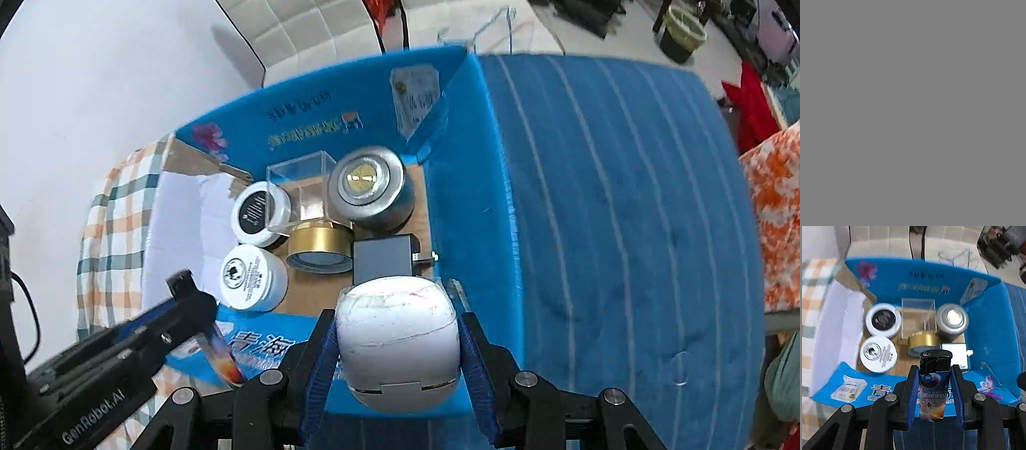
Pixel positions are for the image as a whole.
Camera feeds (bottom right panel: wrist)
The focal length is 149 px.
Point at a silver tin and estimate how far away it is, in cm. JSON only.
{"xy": [952, 320], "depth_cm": 28.0}
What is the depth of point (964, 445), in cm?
25.3
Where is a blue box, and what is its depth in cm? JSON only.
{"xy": [990, 320], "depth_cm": 28.9}
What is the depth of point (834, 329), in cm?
21.9
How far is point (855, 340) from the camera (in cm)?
27.0
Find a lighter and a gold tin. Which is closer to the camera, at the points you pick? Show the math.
Lighter: pixel (934, 387), depth ≈ 10.8 cm
Gold tin: pixel (924, 343), depth ≈ 25.6 cm
Compare the depths: 10.8 < 25.6
Answer: lighter
